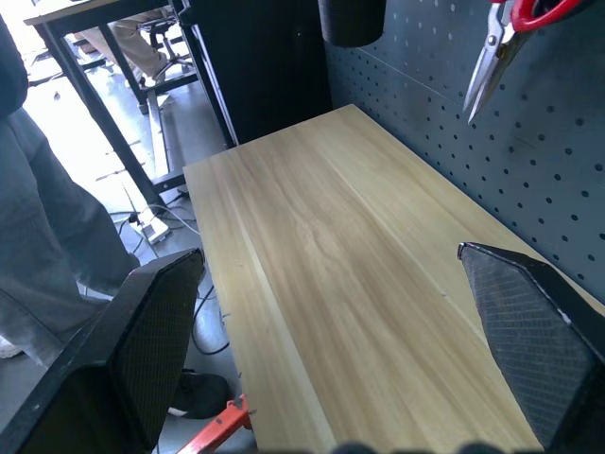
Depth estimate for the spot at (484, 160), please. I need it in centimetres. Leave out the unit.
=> 36.0
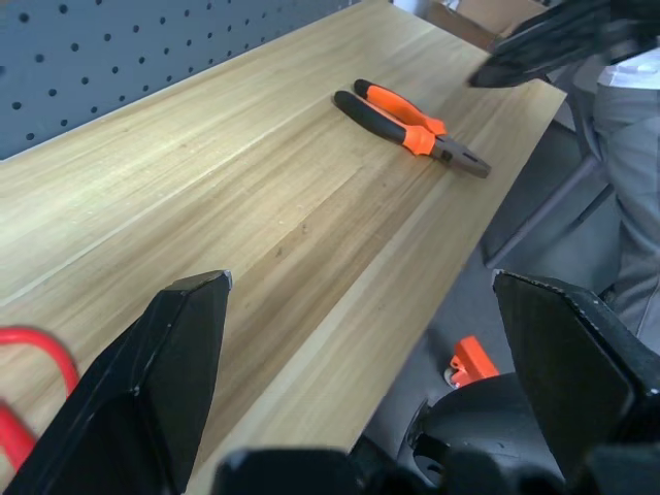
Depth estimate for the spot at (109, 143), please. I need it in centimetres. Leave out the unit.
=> 30.1
